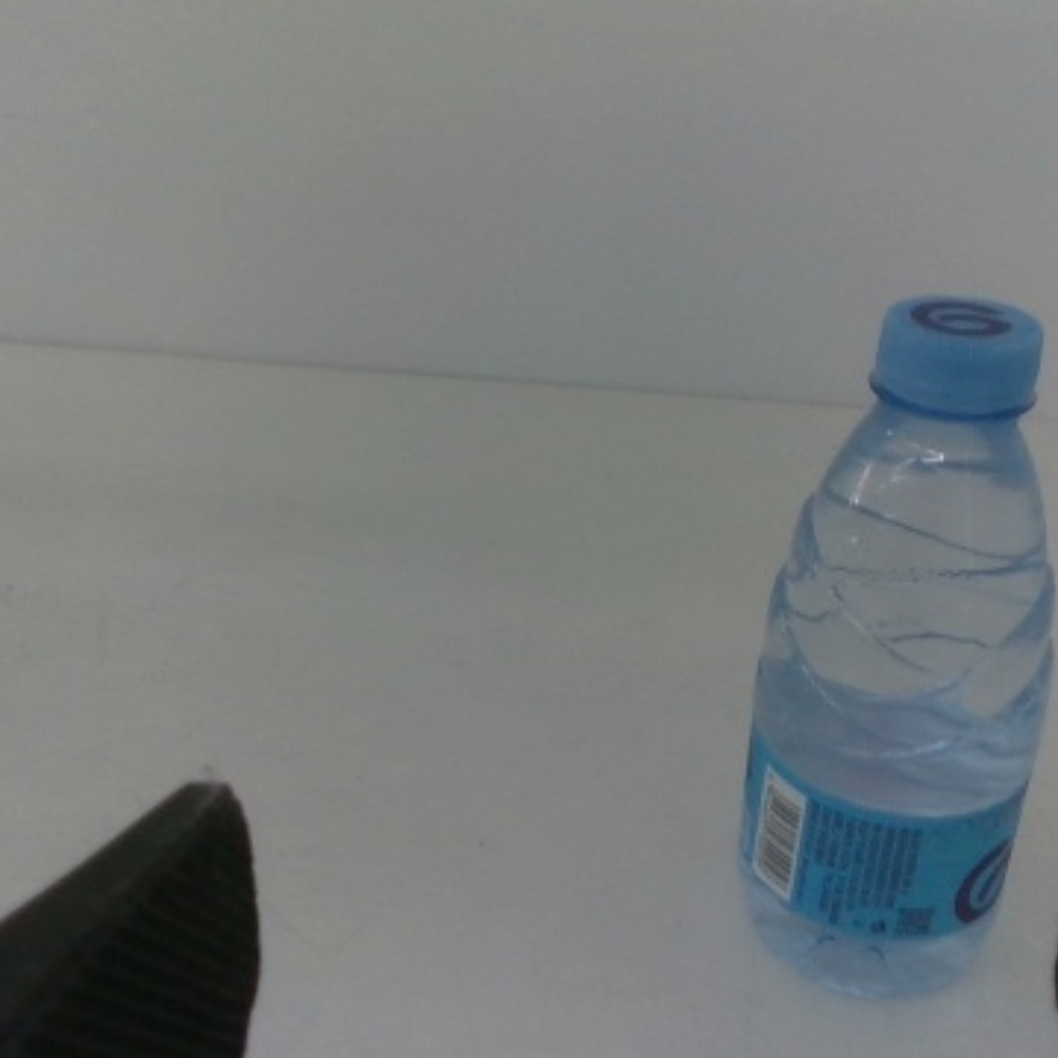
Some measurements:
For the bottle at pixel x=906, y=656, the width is 60 mm.
